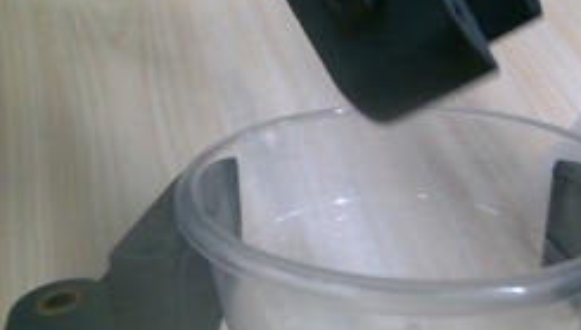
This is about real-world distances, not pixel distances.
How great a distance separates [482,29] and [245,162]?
7.1 centimetres

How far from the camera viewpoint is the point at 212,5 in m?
0.279

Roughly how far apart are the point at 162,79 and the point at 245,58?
41 millimetres

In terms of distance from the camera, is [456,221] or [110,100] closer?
[456,221]

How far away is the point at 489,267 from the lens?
0.144 m

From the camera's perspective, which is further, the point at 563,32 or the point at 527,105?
the point at 563,32

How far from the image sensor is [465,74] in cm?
7.7

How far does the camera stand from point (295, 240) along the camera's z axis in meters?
0.140

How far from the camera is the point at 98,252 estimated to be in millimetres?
189

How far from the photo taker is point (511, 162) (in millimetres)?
120

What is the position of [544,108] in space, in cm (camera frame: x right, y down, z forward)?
(13.4, -3.0, 25.9)

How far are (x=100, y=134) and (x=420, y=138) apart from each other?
0.142 m

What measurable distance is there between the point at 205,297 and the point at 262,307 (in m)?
0.016

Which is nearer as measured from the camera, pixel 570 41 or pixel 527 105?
pixel 527 105

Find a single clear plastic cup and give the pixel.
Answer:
(418, 281)

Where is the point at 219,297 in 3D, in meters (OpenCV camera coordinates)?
(-0.011, 0.022, 0.087)

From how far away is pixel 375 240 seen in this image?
0.156 meters

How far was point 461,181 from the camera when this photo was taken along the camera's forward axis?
136mm
